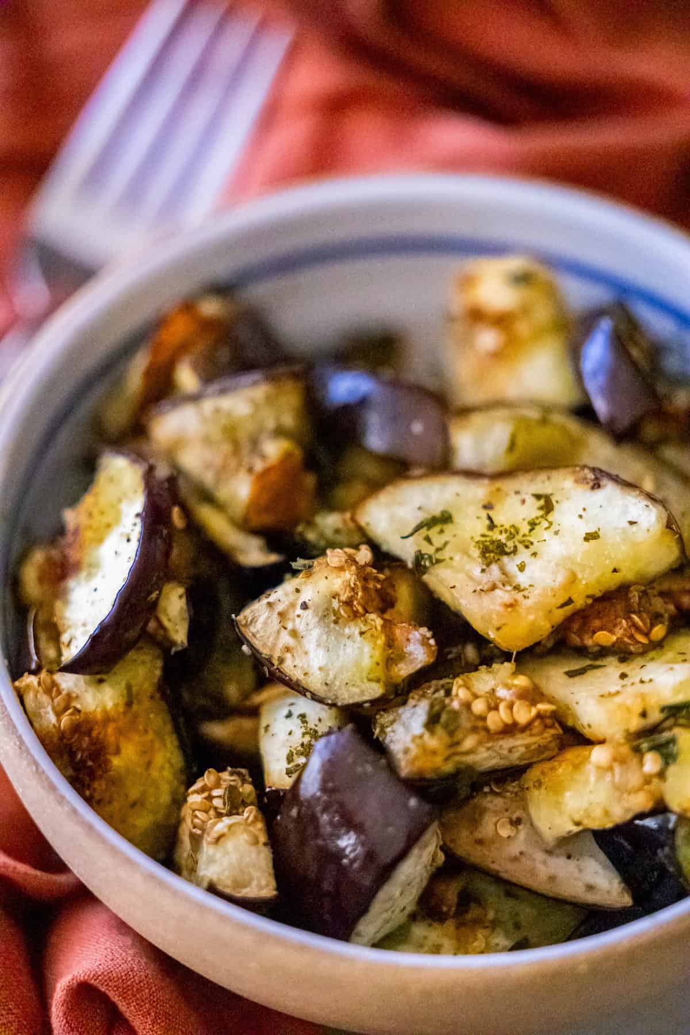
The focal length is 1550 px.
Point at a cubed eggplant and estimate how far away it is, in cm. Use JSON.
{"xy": [112, 563], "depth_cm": 22.6}
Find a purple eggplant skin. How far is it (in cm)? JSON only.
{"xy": [342, 831], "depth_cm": 20.0}
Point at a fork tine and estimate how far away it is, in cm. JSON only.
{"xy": [192, 118], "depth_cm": 32.4}
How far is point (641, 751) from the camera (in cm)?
20.2
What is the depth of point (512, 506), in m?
0.224
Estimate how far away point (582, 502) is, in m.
0.219
